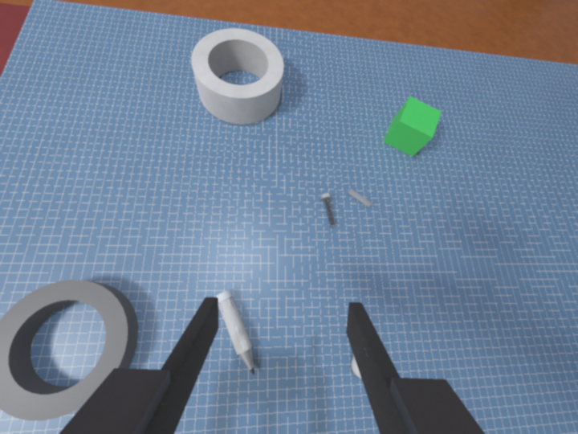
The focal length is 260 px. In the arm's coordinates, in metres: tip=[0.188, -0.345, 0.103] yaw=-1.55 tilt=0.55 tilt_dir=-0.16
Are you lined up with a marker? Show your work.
Marker: at (236, 328)
Where the gripper would land: (266, 310)
Offset right in the image ≈ -0.030 m
Offset up in the image ≈ -0.018 m
Image right, in the arm's axes = (cos(yaw), sin(yaw)) = (cos(-1.55), sin(-1.55)) = (0.021, -1.000)
Image up, in the arm's axes = (-sin(yaw), cos(yaw)) = (1.000, 0.021)
Move = offset right × image right + offset up × image up = -0.030 × (0.021, -1.000) + (-0.018) × (1.000, 0.021) = (-0.019, 0.030) m
Target = tip + move = (0.188, -0.345) + (-0.019, 0.030) = (0.169, -0.315) m
Distance to move = √((-0.019)² + 0.030²) = 0.036 m
Lined up (within 0.02 m)? 0.036 ≥ 0.02, so no
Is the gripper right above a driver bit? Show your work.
Driver bit: at (360, 198)
Where the gripper would land: (266, 310)
Offset right in the image ≈ 0.112 m
Offset up in the image ≈ 0.142 m
Image right, in the arm's axes = (cos(yaw), sin(yaw)) = (cos(-1.55), sin(-1.55)) = (0.021, -1.000)
Image up, in the arm's axes = (-sin(yaw), cos(yaw)) = (1.000, 0.021)
Move = offset right × image right + offset up × image up = 0.112 × (0.021, -1.000) + 0.142 × (1.000, 0.021) = (0.144, -0.109) m
Target = tip + move = (0.188, -0.345) + (0.144, -0.109) = (0.332, -0.454) m
Distance to move = √(0.144² + (-0.109)²) = 0.181 m
Lined up (within 0.02 m)? 0.181 ≥ 0.02, so no
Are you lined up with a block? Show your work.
Block: at (413, 126)
Where the gripper would land: (266, 310)
Offset right in the image ≈ 0.171 m
Offset up in the image ≈ 0.230 m
Image right, in the arm's axes = (cos(yaw), sin(yaw)) = (cos(-1.55), sin(-1.55)) = (0.021, -1.000)
Image up, in the arm's axes = (-sin(yaw), cos(yaw)) = (1.000, 0.021)
Move = offset right × image right + offset up × image up = 0.171 × (0.021, -1.000) + 0.230 × (1.000, 0.021) = (0.234, -0.166) m
Target = tip + move = (0.188, -0.345) + (0.234, -0.166) = (0.422, -0.511) m
Distance to move = √(0.234² + (-0.166)²) = 0.287 m
Lined up (within 0.02 m)? 0.287 ≥ 0.02, so no
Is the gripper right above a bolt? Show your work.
Bolt: at (328, 207)
Where the gripper would land: (266, 310)
Offset right in the image ≈ 0.069 m
Offset up in the image ≈ 0.123 m
Image right, in the arm's axes = (cos(yaw), sin(yaw)) = (cos(-1.55), sin(-1.55)) = (0.021, -1.000)
Image up, in the arm's axes = (-sin(yaw), cos(yaw)) = (1.000, 0.021)
Move = offset right × image right + offset up × image up = 0.069 × (0.021, -1.000) + 0.123 × (1.000, 0.021) = (0.124, -0.066) m
Target = tip + move = (0.188, -0.345) + (0.124, -0.066) = (0.312, -0.411) m
Distance to move = √(0.124² + (-0.066)²) = 0.140 m
Lined up (within 0.02 m)? 0.140 ≥ 0.02, so no
